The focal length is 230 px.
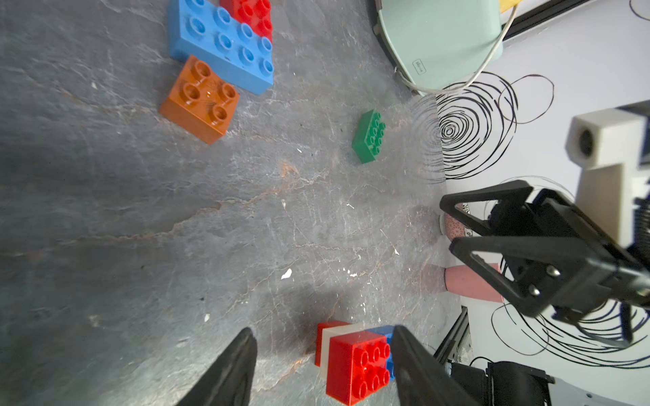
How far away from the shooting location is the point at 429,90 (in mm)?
465

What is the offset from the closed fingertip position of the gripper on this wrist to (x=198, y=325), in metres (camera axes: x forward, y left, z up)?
(0.035, 0.071, -0.014)

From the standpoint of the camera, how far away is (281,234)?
185 millimetres

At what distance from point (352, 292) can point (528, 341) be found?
0.649m

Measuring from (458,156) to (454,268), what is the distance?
1.154ft

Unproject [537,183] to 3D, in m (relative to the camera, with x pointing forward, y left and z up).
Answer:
(0.594, -0.566, 0.054)

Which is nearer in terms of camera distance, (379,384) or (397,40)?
(379,384)

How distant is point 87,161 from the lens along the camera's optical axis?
104 mm

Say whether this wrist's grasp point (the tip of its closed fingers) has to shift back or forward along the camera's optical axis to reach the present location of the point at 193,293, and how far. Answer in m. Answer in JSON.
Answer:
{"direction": "forward", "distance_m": 0.035}

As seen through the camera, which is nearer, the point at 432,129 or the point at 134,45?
the point at 134,45

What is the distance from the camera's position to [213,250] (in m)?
0.142

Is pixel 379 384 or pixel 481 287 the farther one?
pixel 481 287

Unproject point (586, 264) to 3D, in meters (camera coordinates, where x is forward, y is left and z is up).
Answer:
(0.146, -0.171, -0.036)

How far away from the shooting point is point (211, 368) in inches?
2.74

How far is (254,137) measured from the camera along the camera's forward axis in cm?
17.7

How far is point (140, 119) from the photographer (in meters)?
0.121

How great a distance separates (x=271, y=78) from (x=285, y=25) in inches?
3.44

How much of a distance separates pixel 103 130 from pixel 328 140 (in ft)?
0.601

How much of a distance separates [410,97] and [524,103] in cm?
37.5

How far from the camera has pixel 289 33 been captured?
223mm

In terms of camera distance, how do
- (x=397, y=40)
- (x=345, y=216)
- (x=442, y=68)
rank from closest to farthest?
(x=345, y=216) → (x=397, y=40) → (x=442, y=68)

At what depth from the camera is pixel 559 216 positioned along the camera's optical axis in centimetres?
18.4

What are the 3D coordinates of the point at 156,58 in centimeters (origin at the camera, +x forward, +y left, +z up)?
(13.1, 9.6, 8.0)

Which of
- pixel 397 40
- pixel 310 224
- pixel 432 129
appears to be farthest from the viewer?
pixel 432 129

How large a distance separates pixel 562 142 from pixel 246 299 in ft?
2.633

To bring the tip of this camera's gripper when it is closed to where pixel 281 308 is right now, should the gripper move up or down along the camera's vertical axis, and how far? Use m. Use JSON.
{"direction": "down", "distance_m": 0.024}

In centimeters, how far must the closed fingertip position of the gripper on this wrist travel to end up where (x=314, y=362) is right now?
12.5
